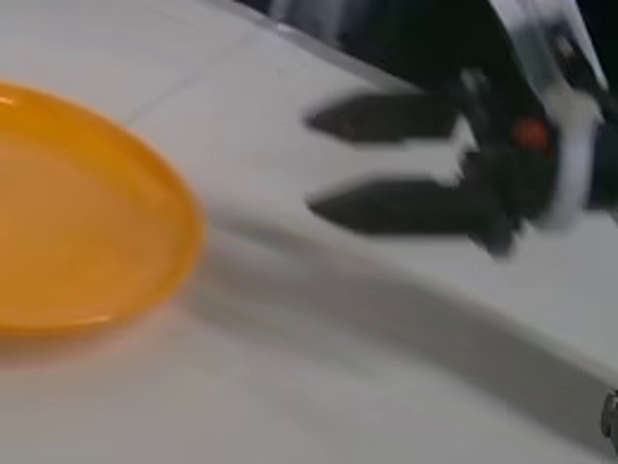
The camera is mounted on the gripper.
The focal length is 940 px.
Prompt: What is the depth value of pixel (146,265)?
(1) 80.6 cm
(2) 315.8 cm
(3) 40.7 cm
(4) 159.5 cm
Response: 3

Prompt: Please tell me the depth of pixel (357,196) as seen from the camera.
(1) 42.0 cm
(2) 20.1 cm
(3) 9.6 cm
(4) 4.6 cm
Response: 1

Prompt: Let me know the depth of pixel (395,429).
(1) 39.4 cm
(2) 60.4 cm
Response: 1

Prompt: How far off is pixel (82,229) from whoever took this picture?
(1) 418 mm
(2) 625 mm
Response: 1

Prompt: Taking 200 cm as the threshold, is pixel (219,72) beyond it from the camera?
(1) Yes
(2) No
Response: 2

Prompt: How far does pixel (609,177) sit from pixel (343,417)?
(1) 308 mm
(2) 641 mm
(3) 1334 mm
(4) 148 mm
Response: 4

